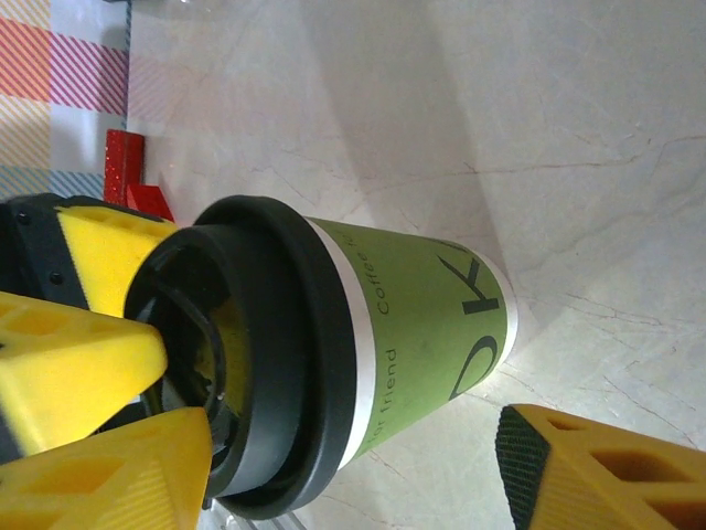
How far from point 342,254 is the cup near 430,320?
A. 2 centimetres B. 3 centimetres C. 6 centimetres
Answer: B
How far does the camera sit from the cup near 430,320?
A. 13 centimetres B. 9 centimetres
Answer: A
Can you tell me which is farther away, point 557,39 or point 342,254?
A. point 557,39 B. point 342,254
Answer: A
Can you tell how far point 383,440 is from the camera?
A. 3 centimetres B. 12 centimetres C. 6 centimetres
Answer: B
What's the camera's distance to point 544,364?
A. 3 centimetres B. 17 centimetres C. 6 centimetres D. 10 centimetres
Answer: B
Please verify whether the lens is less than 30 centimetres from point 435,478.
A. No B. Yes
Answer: B
